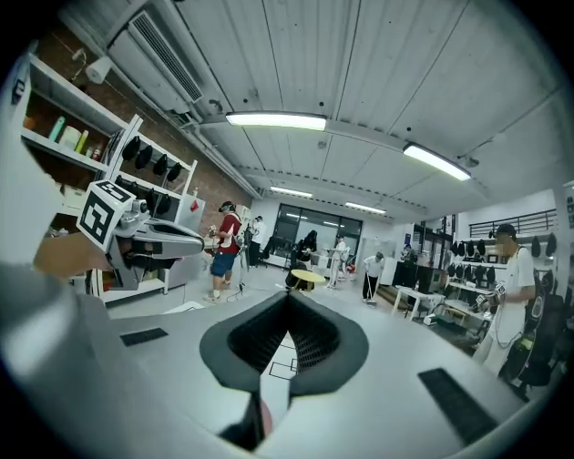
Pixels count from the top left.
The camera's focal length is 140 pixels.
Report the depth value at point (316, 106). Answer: Around 1.335m.
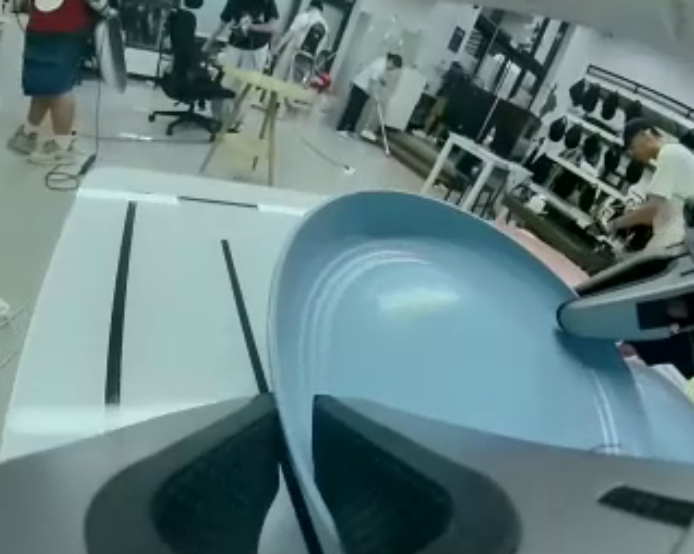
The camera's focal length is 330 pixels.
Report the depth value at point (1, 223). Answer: Around 0.980m.
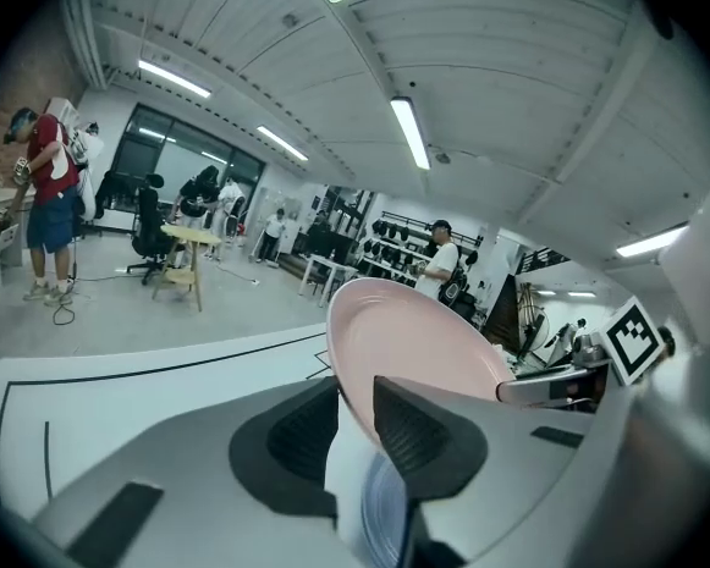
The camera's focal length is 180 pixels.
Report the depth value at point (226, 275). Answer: Around 2.680m.
